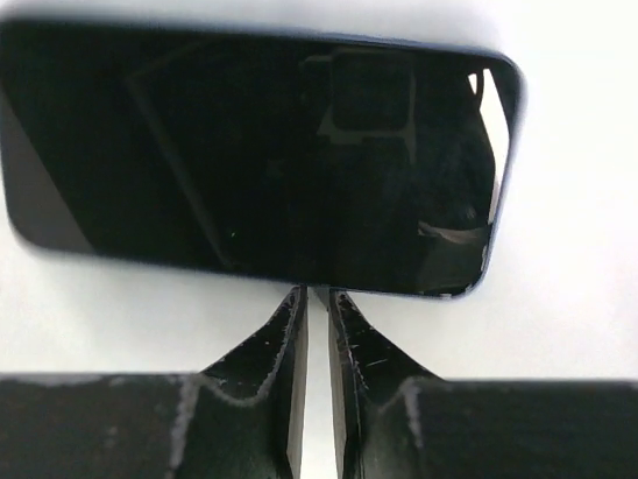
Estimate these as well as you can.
Where along the depth axis is the point at (231, 277), counting from the camera? Round it.
Answer:
15 centimeters
Quick one: depth of the point at (598, 309)? Round it.
Answer:
15 centimeters
how far away is the point at (51, 37) from the camera in this shot
Round it.
Answer:
13 centimeters
